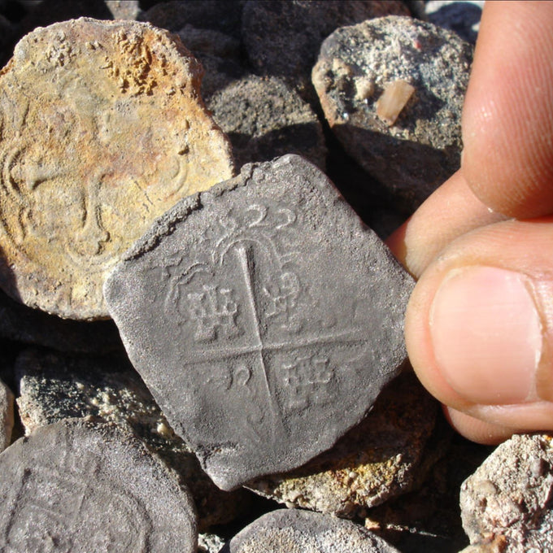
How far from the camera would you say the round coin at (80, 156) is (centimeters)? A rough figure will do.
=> approx. 12 cm
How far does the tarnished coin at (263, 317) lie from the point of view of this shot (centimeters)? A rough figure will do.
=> approx. 12 cm
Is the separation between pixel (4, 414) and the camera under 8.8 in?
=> yes
